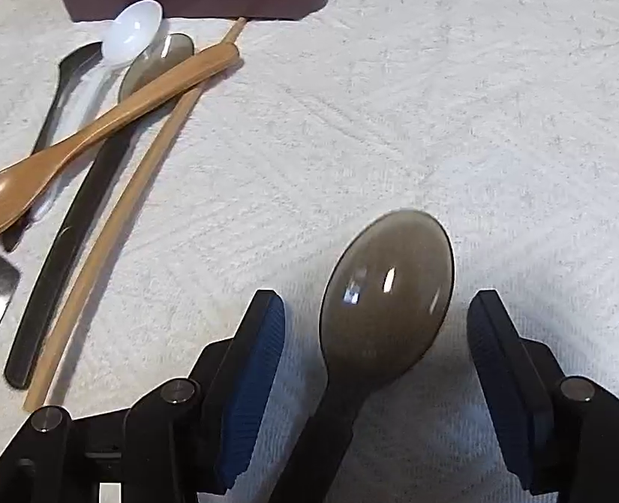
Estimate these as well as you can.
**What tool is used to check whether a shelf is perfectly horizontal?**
A spirit level

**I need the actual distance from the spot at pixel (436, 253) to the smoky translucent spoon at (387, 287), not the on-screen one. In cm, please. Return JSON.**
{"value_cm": 1.6}

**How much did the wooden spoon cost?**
I can't tell its price from the photo.

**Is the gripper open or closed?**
Open

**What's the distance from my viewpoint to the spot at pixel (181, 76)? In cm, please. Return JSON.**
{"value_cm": 17.7}

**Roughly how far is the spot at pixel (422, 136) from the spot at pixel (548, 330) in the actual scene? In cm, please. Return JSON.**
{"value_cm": 8.0}

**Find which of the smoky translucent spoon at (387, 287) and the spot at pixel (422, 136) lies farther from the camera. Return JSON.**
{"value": "spot at pixel (422, 136)"}

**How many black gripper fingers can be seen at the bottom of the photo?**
Two gripper fingers

